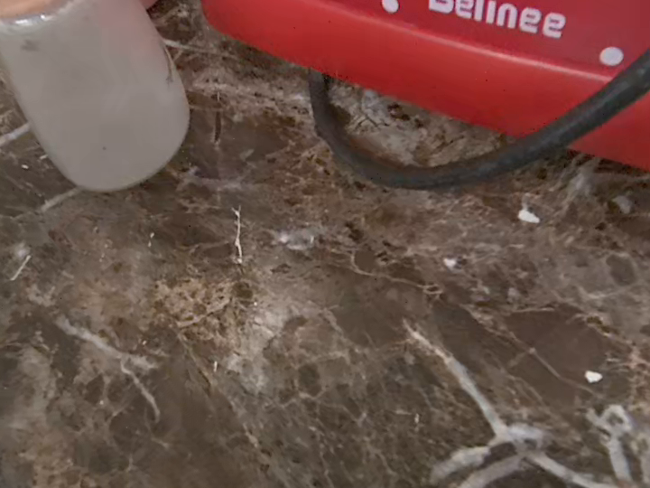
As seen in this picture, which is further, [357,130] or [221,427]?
[357,130]

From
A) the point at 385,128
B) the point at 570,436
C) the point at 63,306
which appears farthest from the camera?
the point at 385,128

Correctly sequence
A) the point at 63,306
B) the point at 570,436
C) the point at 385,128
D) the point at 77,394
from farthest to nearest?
the point at 385,128 → the point at 63,306 → the point at 77,394 → the point at 570,436

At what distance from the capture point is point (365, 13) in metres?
0.231

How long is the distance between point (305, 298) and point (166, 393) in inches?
2.29

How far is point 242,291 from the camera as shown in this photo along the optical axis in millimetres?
221

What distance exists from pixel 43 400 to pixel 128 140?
98mm

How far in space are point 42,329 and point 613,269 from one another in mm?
203

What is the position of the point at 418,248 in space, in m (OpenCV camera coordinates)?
(0.032, 0.003, 0.223)

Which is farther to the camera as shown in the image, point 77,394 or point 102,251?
point 102,251

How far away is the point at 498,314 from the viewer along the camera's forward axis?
0.207 m

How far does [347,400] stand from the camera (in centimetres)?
19.6

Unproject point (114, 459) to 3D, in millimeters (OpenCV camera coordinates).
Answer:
(-71, 68, 192)

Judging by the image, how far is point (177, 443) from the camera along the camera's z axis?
193mm

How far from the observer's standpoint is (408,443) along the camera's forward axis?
0.187 m

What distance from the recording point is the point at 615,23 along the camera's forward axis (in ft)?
0.627

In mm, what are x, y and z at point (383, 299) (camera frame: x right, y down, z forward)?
(19, 19, 213)

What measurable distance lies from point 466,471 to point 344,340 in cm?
5.4

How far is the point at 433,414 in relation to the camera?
0.191 meters

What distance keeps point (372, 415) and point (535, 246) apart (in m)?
0.079

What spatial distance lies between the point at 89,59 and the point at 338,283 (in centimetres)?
11.4

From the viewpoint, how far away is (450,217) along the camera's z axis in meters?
0.228

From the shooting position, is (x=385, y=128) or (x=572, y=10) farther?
(x=385, y=128)
